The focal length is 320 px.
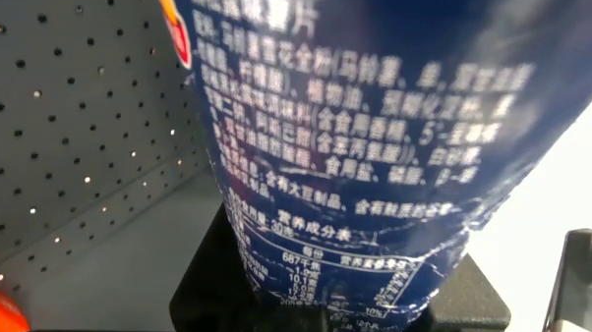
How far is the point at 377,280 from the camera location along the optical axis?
2.36 inches

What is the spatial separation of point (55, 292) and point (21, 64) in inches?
8.66

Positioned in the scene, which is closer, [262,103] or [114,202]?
[262,103]

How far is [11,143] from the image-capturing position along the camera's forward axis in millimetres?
243

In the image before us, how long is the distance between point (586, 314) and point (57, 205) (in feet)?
2.207

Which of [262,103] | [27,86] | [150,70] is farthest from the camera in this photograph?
[150,70]

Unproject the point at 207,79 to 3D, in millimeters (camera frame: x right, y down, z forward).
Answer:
(-12, -12, 45)

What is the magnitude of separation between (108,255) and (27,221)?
9.0 cm

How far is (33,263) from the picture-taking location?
0.305m

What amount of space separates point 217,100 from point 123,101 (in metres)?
0.303

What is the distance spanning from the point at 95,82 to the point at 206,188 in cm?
19.8

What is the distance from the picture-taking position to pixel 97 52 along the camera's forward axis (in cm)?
26.3

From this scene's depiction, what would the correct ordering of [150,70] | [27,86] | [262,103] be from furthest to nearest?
[150,70]
[27,86]
[262,103]

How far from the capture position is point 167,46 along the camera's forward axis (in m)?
0.316

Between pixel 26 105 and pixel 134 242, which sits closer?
pixel 26 105

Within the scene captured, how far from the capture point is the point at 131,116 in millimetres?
319

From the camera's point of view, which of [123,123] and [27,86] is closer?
[27,86]

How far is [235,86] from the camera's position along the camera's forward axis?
0.043m

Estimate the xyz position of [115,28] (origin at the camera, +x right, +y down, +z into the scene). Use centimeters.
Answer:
(-14.9, -11.3, 26.6)

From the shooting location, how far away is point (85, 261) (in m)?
0.342

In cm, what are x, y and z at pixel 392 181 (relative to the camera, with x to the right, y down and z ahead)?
(1.3, 0.2, 4.5)

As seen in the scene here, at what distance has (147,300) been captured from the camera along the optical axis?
322 mm

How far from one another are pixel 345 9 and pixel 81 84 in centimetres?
29.9
